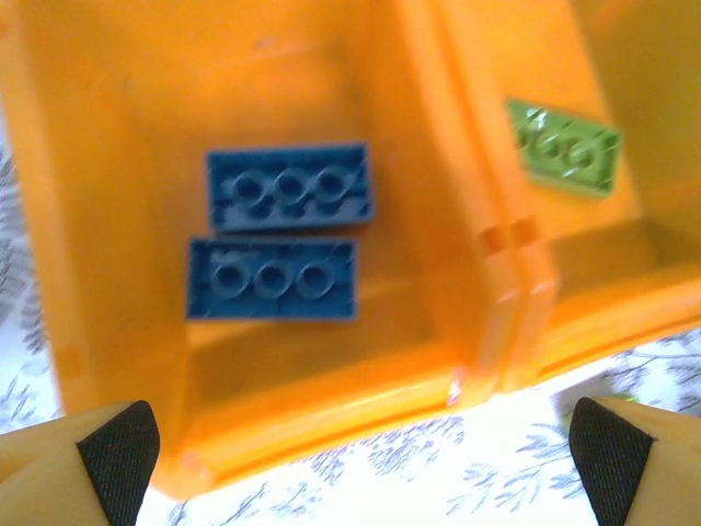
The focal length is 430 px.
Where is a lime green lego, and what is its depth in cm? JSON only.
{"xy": [571, 152], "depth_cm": 19.1}
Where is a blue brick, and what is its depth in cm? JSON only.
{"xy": [242, 276], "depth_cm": 16.2}
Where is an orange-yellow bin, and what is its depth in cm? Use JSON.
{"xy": [121, 90], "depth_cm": 17.5}
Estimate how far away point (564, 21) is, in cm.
21.1
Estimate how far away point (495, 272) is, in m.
0.115
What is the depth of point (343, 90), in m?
0.196
